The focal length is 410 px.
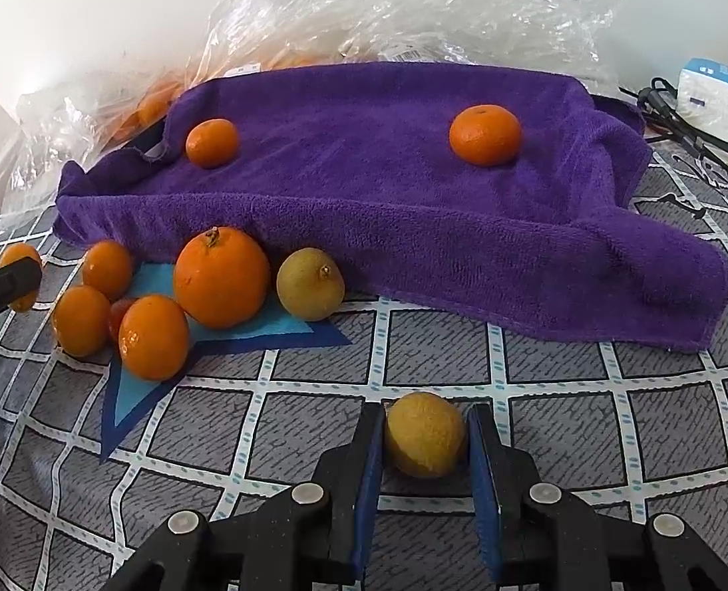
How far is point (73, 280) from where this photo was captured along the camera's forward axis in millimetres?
218

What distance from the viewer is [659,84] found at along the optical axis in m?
0.334

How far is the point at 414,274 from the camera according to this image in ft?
0.500

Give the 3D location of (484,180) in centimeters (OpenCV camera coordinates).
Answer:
(6.3, -6.2, 20.6)

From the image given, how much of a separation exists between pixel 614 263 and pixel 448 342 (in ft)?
0.216

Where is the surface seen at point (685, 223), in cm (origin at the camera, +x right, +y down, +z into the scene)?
(16.4, -4.0, 16.2)

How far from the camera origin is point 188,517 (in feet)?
0.216

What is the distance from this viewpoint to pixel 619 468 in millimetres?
100

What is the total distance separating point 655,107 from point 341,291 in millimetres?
318

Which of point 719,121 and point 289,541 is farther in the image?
point 719,121

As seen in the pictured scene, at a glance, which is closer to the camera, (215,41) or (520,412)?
(520,412)

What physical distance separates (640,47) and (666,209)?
33.1 centimetres

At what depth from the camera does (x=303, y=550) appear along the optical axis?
0.208ft

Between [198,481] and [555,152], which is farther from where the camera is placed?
[555,152]

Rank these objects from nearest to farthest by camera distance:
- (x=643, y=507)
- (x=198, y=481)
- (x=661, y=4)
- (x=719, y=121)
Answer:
(x=643, y=507)
(x=198, y=481)
(x=719, y=121)
(x=661, y=4)

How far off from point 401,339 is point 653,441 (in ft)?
0.320

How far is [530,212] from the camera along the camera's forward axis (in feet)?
0.596

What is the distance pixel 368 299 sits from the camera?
0.550ft

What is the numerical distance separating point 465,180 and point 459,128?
0.033 metres

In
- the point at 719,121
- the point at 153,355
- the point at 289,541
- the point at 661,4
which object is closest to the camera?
the point at 289,541

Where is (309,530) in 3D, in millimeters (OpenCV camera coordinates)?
(-12, 44, 69)

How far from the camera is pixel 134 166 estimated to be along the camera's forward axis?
27.3 centimetres

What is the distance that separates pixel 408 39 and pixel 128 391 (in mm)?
340
